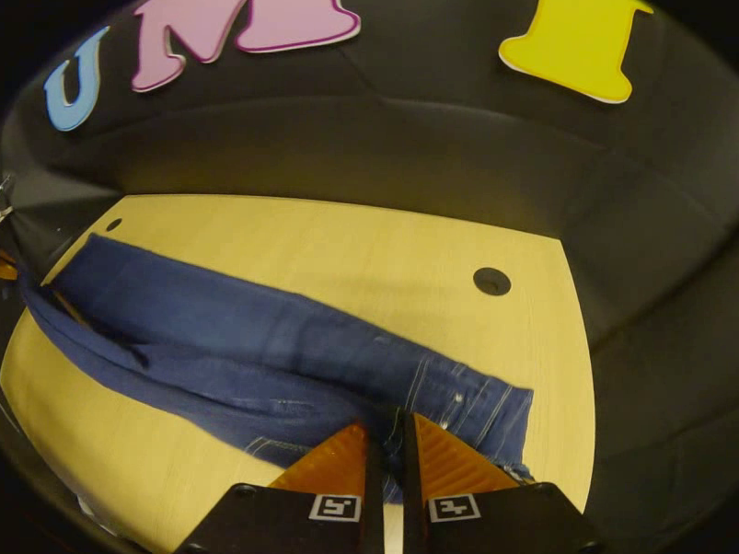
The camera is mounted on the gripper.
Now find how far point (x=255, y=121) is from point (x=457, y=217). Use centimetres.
About 29.2 centimetres

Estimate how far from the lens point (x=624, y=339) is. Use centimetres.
About 36.3 centimetres

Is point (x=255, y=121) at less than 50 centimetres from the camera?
Yes

